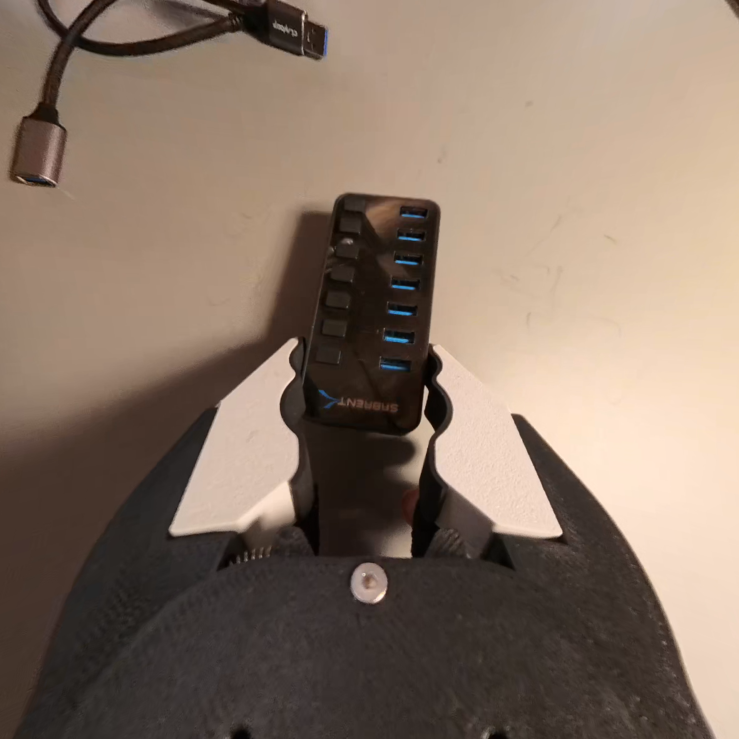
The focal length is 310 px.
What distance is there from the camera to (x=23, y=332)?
154 millimetres

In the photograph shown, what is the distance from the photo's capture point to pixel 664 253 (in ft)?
0.57

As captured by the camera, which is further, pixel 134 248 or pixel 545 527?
pixel 134 248

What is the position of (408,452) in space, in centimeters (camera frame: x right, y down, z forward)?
(2.0, 4.1, 15.4)

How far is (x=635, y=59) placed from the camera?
18.9cm

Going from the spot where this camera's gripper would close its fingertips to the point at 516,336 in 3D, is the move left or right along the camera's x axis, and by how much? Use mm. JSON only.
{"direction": "right", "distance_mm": 79}

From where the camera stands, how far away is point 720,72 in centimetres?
19.0

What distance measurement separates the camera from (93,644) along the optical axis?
46 millimetres

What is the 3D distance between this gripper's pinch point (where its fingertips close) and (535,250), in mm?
108

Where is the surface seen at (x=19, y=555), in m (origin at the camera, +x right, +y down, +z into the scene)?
(-0.159, 0.085, 0.141)

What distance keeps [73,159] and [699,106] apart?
14.22 inches

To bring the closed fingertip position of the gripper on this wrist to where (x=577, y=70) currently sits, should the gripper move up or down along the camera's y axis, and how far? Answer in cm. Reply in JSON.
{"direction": "up", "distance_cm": 16.6}

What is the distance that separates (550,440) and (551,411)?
0.01 m

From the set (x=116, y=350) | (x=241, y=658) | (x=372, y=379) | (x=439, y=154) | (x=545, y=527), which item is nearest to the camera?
(x=241, y=658)

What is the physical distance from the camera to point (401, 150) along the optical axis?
176 mm

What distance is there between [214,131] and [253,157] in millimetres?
27

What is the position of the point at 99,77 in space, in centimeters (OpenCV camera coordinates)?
(-15.1, -16.4, 17.4)

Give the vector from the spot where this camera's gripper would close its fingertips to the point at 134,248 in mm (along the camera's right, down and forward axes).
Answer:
(-122, -50, 9)

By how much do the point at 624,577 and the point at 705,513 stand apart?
16.1 centimetres

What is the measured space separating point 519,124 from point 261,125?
148 millimetres

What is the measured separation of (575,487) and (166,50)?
287 mm

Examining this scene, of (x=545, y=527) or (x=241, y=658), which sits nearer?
(x=241, y=658)

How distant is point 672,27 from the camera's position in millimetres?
192

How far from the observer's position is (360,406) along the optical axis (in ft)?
0.40

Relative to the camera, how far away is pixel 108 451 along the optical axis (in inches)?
5.86

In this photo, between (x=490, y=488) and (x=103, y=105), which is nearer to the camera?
(x=490, y=488)

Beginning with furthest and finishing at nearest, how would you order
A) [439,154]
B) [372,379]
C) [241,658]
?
[439,154] → [372,379] → [241,658]
